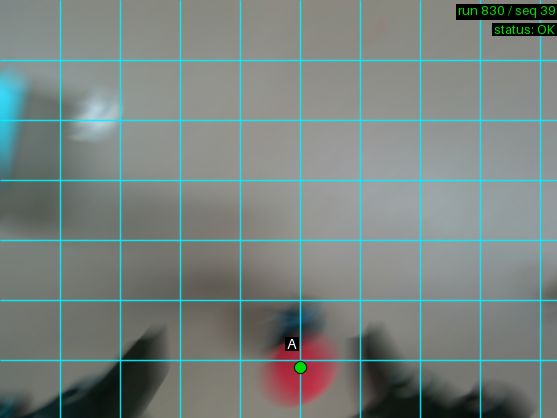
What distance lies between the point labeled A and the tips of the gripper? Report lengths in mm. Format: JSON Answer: {"estimate_mm": 58}
